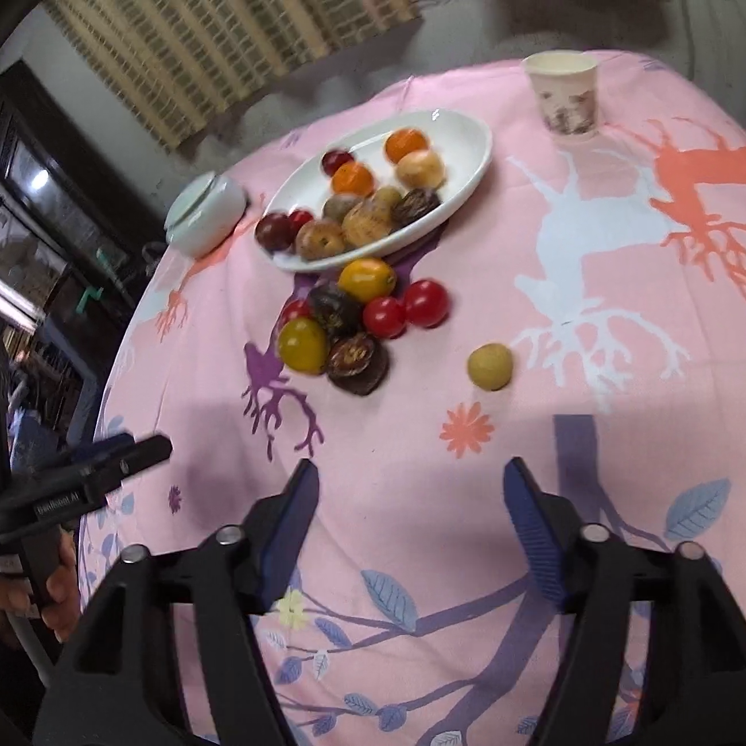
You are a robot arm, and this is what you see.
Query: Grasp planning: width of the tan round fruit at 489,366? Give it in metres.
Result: 0.025 metres
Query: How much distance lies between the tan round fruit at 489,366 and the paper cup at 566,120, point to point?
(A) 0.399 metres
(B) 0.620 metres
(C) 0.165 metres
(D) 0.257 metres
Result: (D)
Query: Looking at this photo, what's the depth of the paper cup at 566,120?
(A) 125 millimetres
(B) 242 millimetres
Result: (B)
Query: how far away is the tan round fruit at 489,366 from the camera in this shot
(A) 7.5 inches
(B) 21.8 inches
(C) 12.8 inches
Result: (A)
